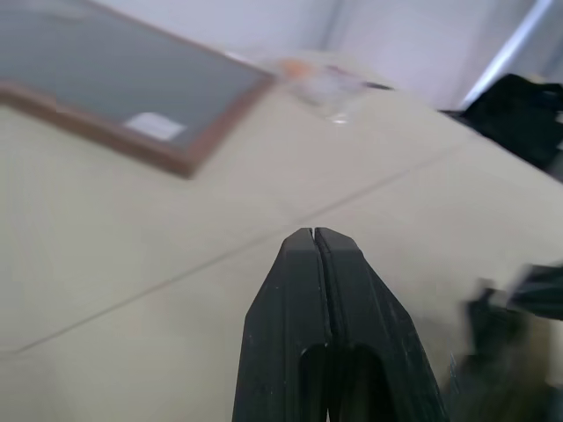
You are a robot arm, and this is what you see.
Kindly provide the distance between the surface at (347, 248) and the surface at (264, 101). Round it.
approximately 43 cm
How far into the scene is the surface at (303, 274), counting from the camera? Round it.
approximately 7 cm
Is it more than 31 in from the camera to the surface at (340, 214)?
no
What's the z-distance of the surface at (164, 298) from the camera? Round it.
approximately 20 cm
